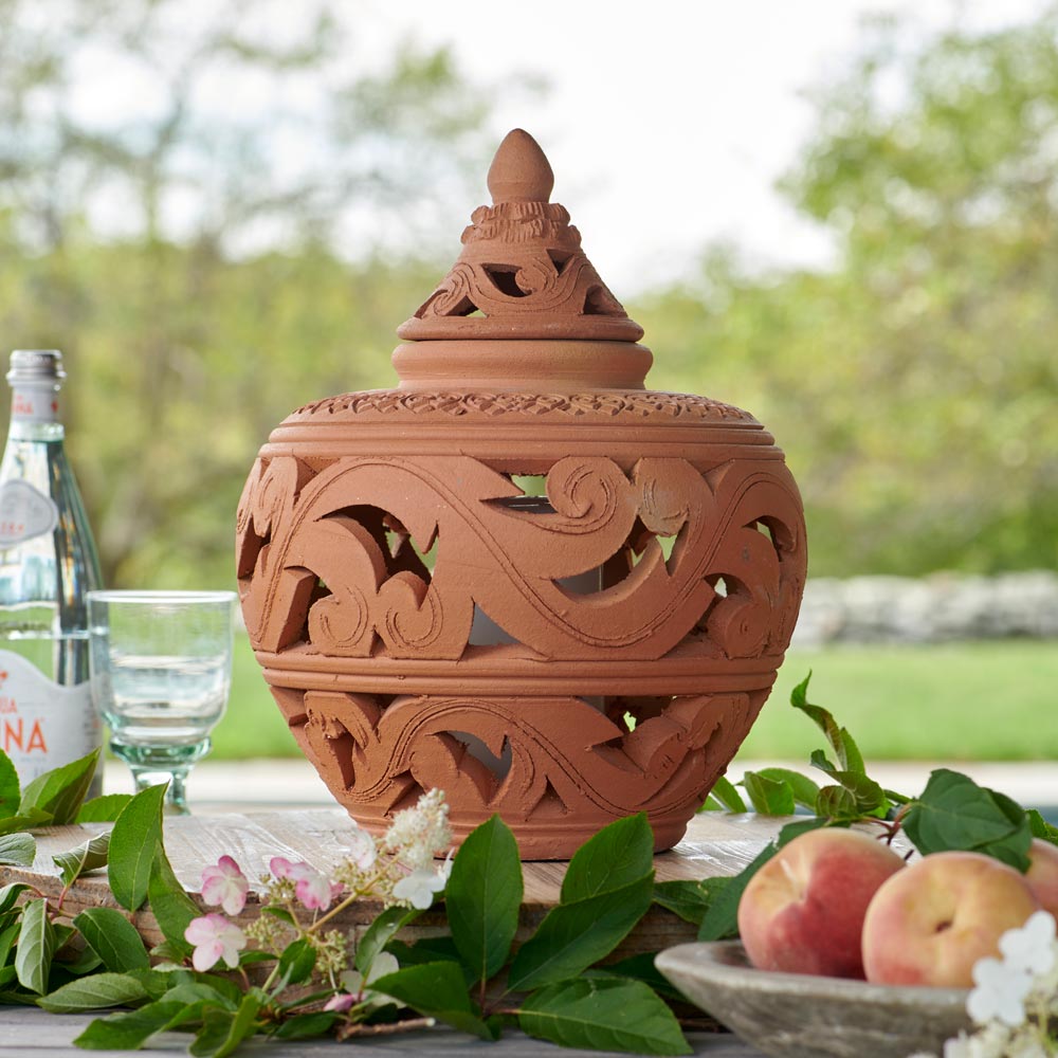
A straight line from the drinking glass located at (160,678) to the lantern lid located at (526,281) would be 0.4 m long.
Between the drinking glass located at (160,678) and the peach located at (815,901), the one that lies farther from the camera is the drinking glass.
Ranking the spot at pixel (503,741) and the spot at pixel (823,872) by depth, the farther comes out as the spot at pixel (503,741).
